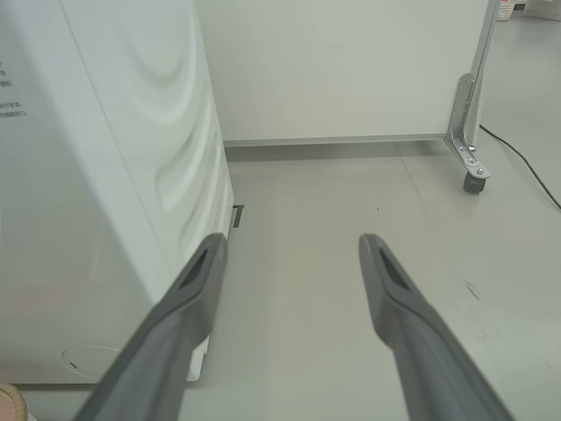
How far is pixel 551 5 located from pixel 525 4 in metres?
0.18

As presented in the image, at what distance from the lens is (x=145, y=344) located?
0.220 feet

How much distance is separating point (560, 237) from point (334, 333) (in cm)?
53.6

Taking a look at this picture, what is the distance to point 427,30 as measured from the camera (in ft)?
2.54

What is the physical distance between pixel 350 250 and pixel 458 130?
0.48m

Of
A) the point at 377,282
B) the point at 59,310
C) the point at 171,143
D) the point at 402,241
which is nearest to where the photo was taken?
the point at 377,282

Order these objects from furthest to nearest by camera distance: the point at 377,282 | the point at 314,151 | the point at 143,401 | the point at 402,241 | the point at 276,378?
the point at 314,151 → the point at 402,241 → the point at 276,378 → the point at 377,282 → the point at 143,401

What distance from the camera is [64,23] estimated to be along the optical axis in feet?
0.77

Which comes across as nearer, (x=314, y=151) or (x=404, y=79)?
(x=404, y=79)

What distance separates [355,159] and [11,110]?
2.888 ft

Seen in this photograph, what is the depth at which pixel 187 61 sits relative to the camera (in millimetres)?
528

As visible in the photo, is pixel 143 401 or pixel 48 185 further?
pixel 48 185

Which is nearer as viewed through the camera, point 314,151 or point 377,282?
point 377,282

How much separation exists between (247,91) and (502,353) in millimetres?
753

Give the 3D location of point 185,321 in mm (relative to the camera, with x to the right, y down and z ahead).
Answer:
(-22, 25, 75)

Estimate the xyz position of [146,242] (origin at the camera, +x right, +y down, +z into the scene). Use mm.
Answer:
(-137, 32, 338)

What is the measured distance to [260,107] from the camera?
874 mm

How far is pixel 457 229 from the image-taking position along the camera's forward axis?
29.08 inches

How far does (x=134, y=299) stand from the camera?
13.63 inches

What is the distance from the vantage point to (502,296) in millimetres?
593

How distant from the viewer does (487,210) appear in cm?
78.5

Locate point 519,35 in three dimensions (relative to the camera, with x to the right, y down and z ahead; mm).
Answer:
(1398, -1029, 2030)

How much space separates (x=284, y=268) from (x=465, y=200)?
47.9cm
